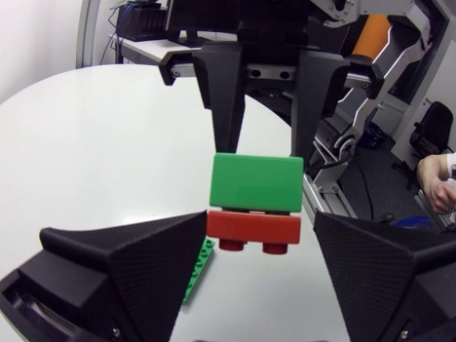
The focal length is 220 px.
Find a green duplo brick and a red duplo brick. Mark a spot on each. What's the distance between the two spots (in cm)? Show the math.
Green duplo brick: at (256, 182), depth ≈ 7.5 cm
Red duplo brick: at (253, 227), depth ≈ 7.3 cm
Gap across the image ≈ 1.5 cm
Depth gap = 7.5 − 7.3 = 0.2 cm
Total distance = √(gap across the image² + depth gap²) = √(1.5² + 0.2²) = 1.5 cm
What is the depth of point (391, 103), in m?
2.776
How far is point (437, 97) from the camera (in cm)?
213.7
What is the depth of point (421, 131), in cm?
209.0
